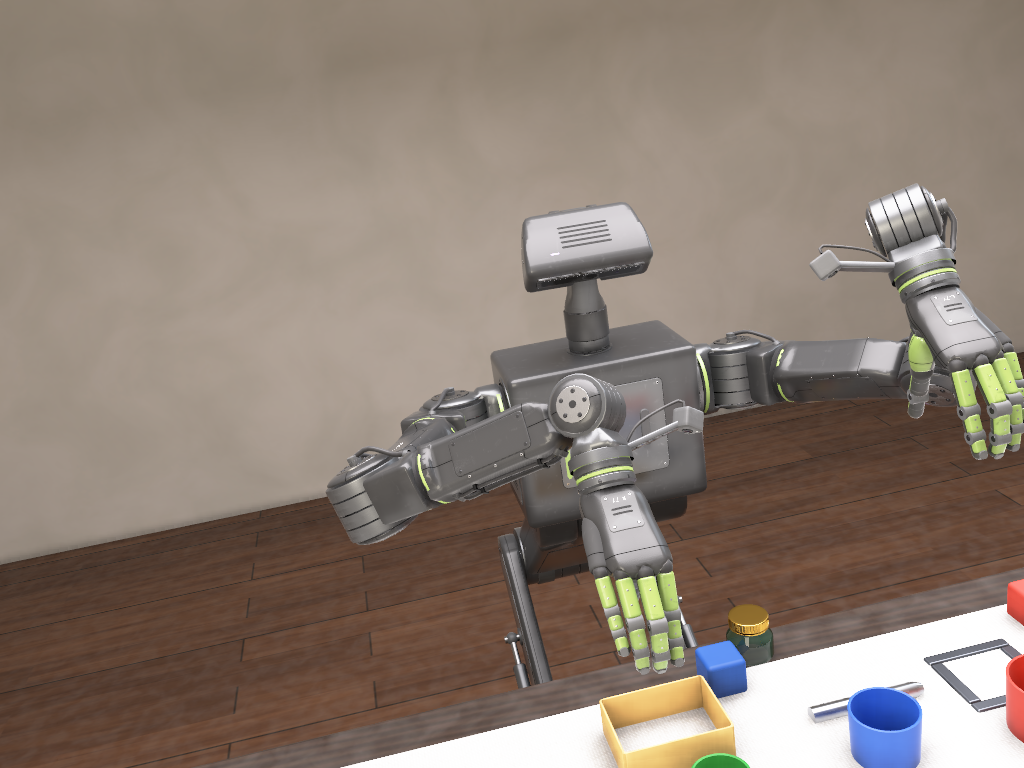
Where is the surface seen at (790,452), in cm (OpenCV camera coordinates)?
(101.8, 25.0, 355.0)

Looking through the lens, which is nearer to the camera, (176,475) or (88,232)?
(88,232)

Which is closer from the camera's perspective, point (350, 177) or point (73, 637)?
point (73, 637)

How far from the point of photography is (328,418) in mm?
3671

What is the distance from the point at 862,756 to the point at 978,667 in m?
0.236

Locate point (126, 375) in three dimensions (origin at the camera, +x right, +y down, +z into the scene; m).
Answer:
(-1.382, -0.030, 3.483)

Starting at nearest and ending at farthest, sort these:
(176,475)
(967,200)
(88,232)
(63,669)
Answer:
(63,669) → (88,232) → (176,475) → (967,200)

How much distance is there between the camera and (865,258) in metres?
3.892

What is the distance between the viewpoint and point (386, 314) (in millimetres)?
3594

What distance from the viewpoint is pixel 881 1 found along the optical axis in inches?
141.46

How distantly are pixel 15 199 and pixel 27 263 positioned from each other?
21.6cm

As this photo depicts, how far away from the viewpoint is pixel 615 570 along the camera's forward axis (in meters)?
0.904

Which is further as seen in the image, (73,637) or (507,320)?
(507,320)

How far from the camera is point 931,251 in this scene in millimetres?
989

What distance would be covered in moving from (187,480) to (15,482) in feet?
1.956

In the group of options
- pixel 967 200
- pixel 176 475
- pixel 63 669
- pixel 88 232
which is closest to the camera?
pixel 63 669

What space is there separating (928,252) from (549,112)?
2.651 meters

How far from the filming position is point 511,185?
353.9 cm

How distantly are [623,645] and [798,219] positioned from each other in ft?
10.464

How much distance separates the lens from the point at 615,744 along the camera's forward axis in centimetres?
109.4

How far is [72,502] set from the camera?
358.3cm

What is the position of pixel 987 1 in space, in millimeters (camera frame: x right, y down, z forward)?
(1796, -1445, 3669)

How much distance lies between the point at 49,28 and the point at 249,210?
2.709 feet
